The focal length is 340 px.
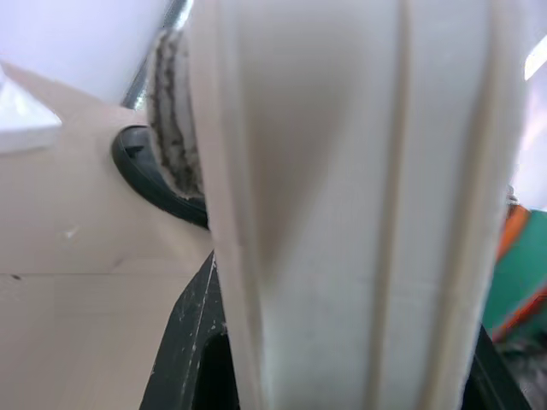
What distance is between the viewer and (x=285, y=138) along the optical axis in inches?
2.10

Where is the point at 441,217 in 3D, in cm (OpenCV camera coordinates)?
(2.8, 0.2, 5.6)

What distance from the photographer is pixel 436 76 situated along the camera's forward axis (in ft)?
0.17

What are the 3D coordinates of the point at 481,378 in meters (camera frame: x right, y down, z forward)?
(0.039, 0.033, 0.062)

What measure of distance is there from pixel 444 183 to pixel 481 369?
0.126ft

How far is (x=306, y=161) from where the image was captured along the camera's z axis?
0.06 m

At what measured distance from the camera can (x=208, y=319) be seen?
6.3 cm

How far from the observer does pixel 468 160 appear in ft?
0.17

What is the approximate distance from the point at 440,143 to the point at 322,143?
1.9 centimetres

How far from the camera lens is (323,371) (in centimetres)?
6.0

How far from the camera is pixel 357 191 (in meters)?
0.06

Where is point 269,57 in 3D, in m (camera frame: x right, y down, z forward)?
(-0.001, -0.022, 0.051)

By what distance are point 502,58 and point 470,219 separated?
0.03 metres

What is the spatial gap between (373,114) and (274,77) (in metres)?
0.02

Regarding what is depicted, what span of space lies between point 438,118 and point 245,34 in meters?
0.03

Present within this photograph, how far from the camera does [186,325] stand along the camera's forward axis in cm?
6.3

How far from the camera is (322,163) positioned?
5.5 cm

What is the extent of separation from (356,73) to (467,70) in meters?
0.02
